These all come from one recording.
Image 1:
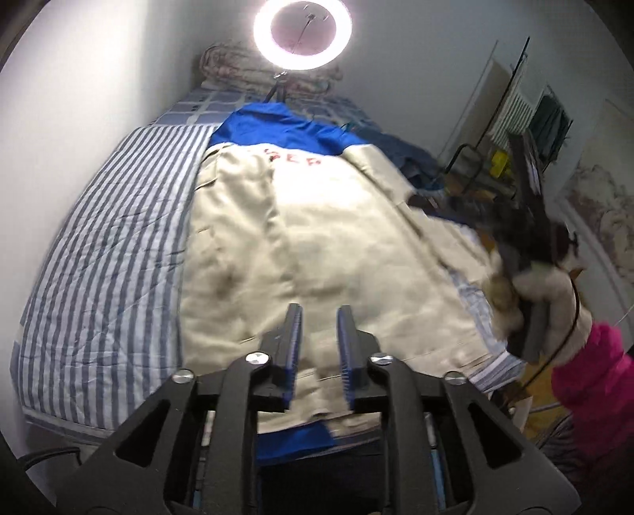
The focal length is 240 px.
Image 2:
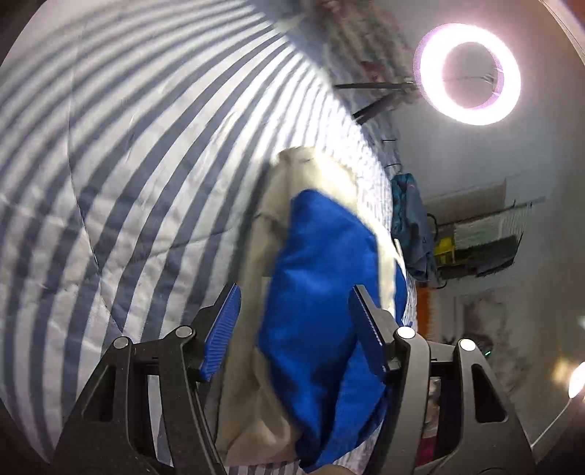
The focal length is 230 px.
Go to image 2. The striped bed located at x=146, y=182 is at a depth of 0.111 m.
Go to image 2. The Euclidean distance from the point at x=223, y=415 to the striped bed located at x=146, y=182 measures 0.156 m.
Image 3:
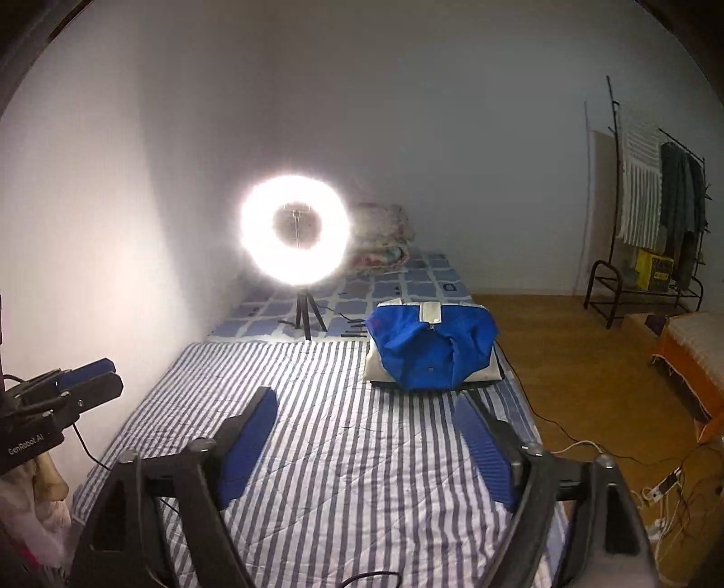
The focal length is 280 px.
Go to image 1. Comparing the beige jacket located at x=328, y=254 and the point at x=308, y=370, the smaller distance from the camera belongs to the point at x=308, y=370.
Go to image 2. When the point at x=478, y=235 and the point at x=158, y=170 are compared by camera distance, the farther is the point at x=478, y=235.
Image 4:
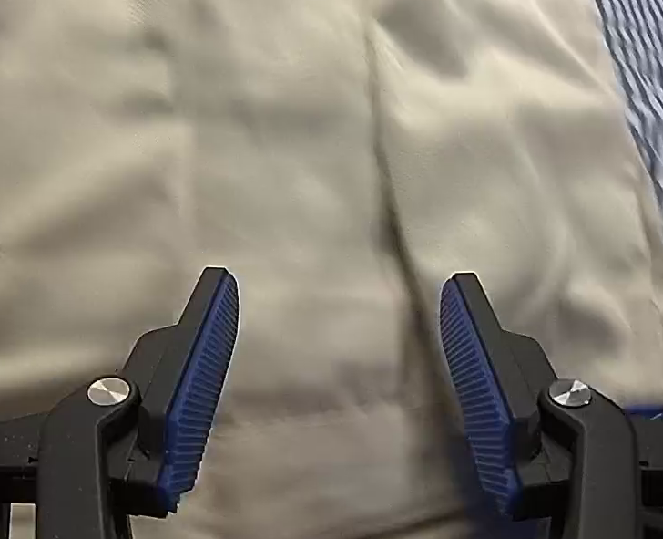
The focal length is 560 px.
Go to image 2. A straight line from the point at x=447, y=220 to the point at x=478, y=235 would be 0.603 m long.
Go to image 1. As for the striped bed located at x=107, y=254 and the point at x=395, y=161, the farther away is the point at x=395, y=161.
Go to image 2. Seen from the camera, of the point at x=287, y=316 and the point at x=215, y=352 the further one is the point at x=287, y=316.
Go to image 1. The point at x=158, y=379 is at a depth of 0.192 m.
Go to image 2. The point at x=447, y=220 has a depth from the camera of 2.415 m.
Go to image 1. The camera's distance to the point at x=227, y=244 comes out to 0.308 m.
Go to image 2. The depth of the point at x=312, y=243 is 0.152 m.
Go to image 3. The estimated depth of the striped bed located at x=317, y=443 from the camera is 0.482 m.
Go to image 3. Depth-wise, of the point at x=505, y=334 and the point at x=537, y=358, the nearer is the point at x=537, y=358.
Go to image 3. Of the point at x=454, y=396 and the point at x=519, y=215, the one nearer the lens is the point at x=454, y=396.
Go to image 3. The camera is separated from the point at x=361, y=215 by 1.248 m.
